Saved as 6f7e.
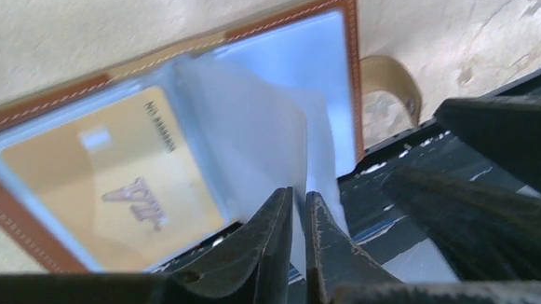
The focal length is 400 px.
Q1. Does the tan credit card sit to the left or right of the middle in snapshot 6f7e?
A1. left

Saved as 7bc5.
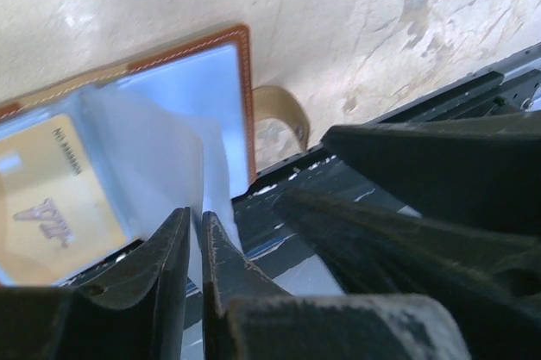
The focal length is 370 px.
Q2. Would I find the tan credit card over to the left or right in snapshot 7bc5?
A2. left

